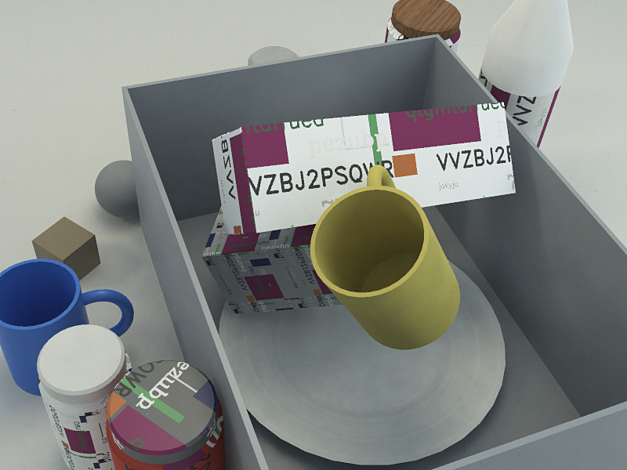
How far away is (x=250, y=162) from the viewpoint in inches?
20.99

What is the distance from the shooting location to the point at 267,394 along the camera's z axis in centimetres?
63.5

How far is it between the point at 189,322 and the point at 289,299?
107 millimetres

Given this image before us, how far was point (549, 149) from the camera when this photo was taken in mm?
900

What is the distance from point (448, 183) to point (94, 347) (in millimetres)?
287

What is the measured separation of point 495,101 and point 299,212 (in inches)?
9.04

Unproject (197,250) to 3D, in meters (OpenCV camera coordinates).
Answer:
(-0.113, 0.015, 0.755)

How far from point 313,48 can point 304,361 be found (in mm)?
492

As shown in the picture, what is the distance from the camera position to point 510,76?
2.307ft

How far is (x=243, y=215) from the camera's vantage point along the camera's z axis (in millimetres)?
551

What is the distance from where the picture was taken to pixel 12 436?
61.1 cm

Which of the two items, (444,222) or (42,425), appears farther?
(444,222)

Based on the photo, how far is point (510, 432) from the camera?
63.8 centimetres

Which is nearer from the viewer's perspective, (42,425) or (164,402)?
(164,402)

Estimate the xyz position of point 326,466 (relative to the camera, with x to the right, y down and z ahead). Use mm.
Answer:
(10, 180, 607)

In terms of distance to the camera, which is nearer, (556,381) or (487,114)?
(487,114)

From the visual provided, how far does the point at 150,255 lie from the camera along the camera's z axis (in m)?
0.750
